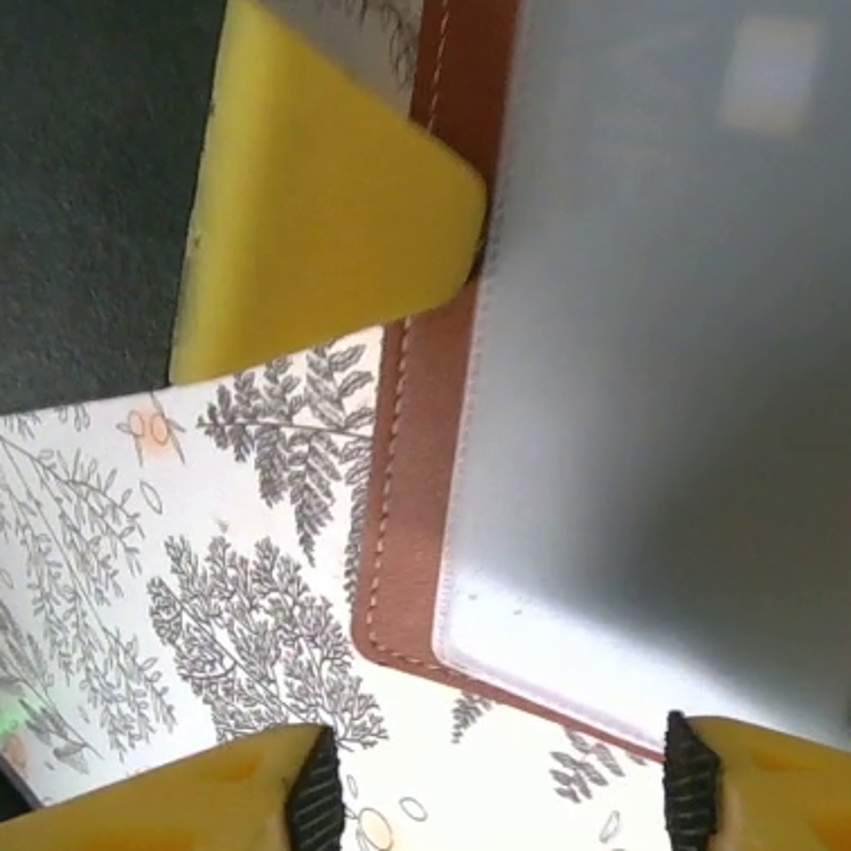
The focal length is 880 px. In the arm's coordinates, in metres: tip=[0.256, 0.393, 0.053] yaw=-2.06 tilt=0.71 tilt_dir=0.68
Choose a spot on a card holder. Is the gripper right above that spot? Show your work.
Card holder: at (410, 473)
Going straight down, the gripper lands at: (642, 659)
Offset right in the image ≈ -0.039 m
Offset up in the image ≈ 0.021 m
Image right, in the arm's axes = (cos(yaw), sin(yaw)) = (cos(-2.06), sin(-2.06)) = (-0.470, -0.883)
Image up, in the arm's axes = (-sin(yaw), cos(yaw)) = (0.883, -0.470)
Move = offset right · image right + offset up · image up = -0.039 · (-0.470, -0.883) + 0.021 · (0.883, -0.470) = (0.037, 0.025) m
Goal = tip + move = (0.256, 0.393) + (0.037, 0.025) = (0.293, 0.418) m
Distance to move = √(0.037² + 0.025²) = 0.045 m
Lined up (within 0.02 m)? 0.045 ≥ 0.02, so no
